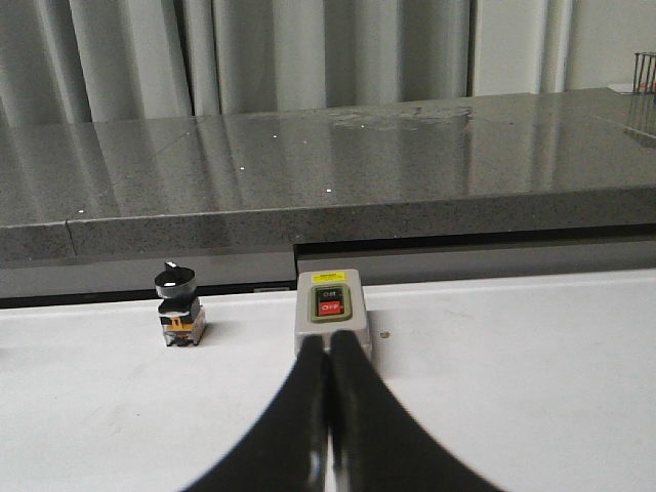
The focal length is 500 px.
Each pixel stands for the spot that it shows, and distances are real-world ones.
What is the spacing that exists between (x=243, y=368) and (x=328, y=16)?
2.562 ft

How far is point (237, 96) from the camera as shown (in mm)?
1040

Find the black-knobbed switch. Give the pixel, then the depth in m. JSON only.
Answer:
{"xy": [179, 309], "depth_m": 0.440}

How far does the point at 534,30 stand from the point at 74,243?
0.91m

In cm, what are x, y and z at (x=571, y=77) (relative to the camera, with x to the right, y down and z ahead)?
(49.6, -31.5, 102.4)

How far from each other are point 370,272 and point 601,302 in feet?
0.72

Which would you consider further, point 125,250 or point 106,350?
point 125,250

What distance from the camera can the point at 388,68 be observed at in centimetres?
102.7

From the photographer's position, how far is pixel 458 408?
36.5 cm

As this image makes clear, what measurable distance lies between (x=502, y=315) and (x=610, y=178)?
0.18 metres

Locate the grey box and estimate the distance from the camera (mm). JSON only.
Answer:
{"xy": [328, 305], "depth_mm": 406}

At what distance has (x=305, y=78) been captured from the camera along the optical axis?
3.416 ft

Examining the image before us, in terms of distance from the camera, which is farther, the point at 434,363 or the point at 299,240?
the point at 299,240

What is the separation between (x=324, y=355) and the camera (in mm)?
99

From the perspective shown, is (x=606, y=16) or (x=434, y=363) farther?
(x=606, y=16)

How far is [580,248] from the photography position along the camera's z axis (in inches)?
20.58

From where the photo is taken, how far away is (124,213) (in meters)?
0.52

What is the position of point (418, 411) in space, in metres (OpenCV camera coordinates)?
(0.067, 0.127, 0.364)

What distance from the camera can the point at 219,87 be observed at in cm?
103.1
